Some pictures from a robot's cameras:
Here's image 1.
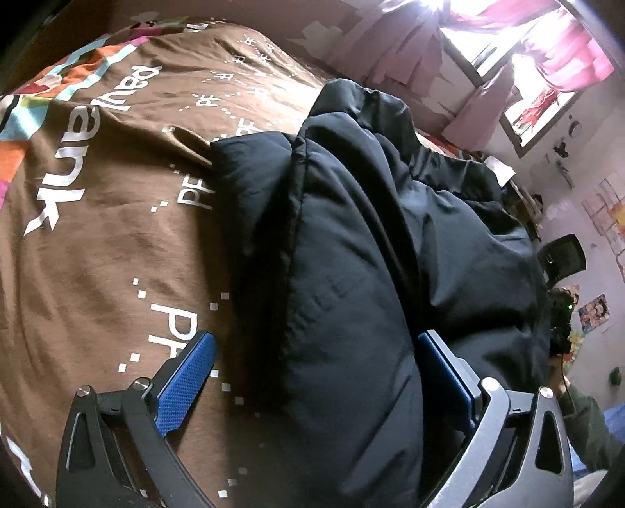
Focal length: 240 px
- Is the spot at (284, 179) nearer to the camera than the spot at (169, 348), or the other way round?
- the spot at (169, 348)
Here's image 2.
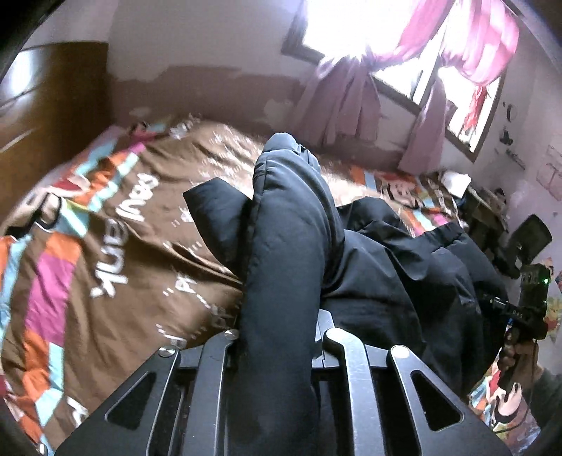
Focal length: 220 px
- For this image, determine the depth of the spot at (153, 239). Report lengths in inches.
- approximately 12.0 inches
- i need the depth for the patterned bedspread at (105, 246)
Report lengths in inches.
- approximately 11.6 inches
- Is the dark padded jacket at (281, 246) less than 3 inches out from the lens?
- no
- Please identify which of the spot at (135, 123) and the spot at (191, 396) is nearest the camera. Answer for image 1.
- the spot at (191, 396)
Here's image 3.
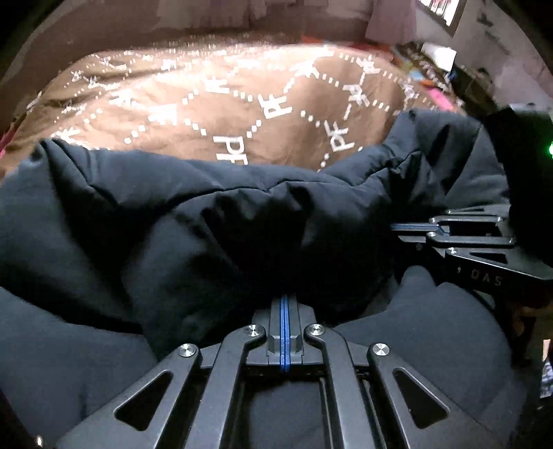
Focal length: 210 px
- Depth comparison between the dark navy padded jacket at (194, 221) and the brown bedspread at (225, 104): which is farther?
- the brown bedspread
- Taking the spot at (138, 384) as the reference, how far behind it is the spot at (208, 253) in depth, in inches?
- approximately 1.4 inches
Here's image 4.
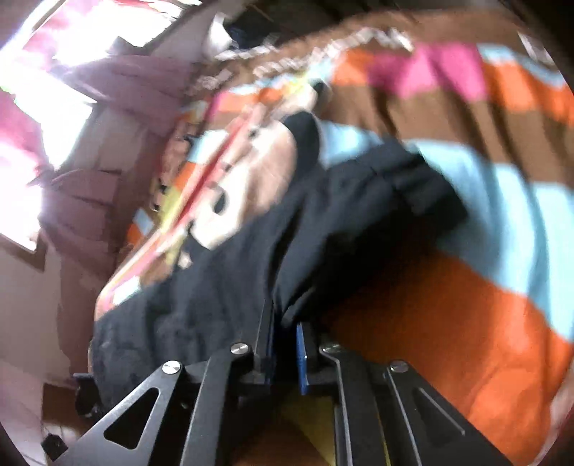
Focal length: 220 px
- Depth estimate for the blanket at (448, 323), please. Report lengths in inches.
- approximately 3.7 inches
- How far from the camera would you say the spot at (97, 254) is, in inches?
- approximately 29.4 inches
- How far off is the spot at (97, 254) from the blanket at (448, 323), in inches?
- approximately 45.2 inches
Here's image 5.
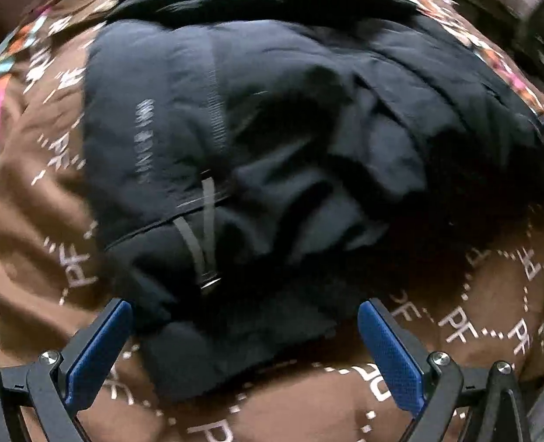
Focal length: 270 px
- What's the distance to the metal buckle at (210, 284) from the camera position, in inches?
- approximately 4.8 inches
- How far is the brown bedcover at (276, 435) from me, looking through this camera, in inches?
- approximately 4.3 inches
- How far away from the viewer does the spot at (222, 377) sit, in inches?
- approximately 4.6 inches
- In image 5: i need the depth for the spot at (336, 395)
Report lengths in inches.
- approximately 5.0 inches
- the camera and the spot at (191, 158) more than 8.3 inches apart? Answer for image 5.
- no
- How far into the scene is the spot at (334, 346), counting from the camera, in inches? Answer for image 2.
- approximately 3.1 inches
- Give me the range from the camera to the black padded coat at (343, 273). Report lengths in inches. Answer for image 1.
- approximately 3.7 inches
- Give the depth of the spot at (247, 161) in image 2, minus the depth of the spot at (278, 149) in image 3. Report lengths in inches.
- 18.7 inches
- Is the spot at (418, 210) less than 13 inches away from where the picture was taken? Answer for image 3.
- yes
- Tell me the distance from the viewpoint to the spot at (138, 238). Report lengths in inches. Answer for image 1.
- approximately 4.5 inches
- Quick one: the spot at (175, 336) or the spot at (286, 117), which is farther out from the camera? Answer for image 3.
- the spot at (286, 117)
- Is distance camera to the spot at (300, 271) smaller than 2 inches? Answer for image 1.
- no
